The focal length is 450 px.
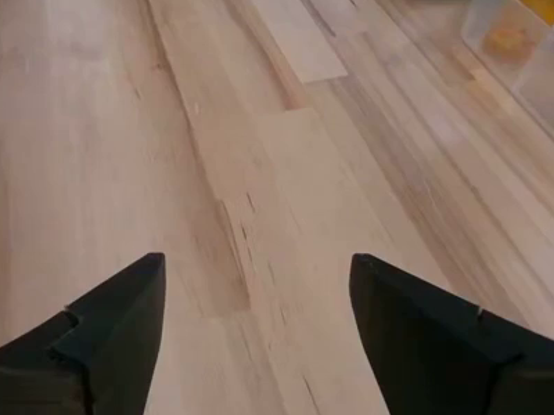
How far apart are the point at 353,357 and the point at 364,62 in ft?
0.790

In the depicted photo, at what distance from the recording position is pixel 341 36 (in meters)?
0.392

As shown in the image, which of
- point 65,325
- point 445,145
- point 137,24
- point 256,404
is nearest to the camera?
point 65,325

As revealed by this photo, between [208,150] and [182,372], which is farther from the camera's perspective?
[208,150]

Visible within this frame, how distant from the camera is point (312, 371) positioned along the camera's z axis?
22.6 centimetres

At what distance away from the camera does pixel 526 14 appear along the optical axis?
33.3 cm

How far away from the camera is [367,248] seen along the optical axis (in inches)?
10.64

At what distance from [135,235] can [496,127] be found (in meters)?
0.266

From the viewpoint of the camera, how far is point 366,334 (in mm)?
101

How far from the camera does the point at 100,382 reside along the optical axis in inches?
2.42

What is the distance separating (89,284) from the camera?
0.778 ft

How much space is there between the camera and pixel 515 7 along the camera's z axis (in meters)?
0.340

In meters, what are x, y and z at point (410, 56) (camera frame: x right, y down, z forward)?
(0.110, -0.126, 0.384)

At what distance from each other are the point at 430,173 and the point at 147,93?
0.209m

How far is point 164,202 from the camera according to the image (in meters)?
0.273

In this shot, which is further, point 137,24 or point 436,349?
point 137,24

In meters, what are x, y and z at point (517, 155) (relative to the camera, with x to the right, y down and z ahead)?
(0.164, -0.036, 0.327)

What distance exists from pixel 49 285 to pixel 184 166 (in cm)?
11.1

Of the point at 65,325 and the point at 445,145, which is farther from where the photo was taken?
the point at 445,145

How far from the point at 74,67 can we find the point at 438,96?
28.5 centimetres

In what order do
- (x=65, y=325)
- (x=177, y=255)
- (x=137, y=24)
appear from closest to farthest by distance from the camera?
(x=65, y=325), (x=177, y=255), (x=137, y=24)

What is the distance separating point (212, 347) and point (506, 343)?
0.585ft

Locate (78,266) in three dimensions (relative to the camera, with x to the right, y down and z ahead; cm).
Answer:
(-11.2, 3.3, 24.2)
